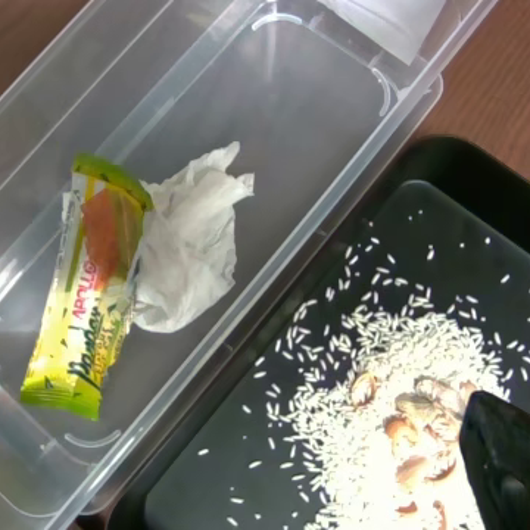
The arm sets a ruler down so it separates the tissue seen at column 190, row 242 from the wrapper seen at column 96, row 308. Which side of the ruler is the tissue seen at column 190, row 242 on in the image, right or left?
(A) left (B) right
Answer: B
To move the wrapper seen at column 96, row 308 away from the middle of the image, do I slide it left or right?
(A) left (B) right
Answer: A
